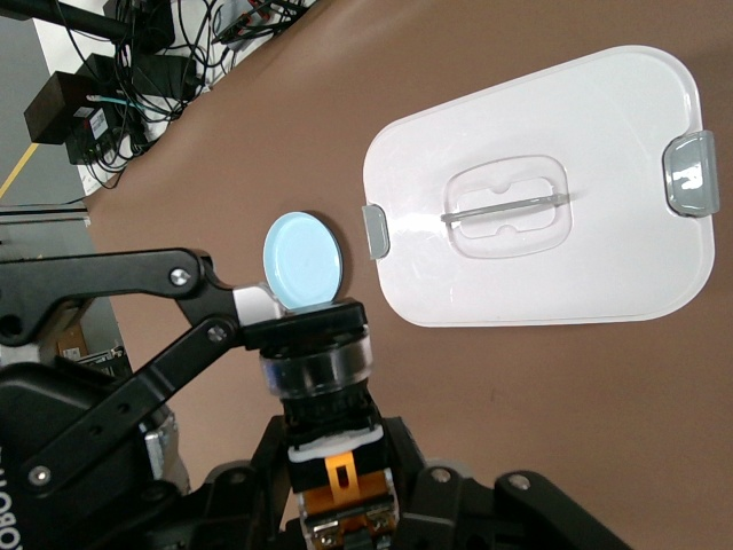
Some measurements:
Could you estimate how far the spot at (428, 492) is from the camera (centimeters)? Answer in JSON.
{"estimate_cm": 10.7}
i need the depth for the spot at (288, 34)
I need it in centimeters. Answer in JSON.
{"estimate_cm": 74.7}
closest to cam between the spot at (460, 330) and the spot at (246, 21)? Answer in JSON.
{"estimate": "spot at (460, 330)"}
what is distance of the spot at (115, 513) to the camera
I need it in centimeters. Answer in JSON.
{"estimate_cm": 10.1}
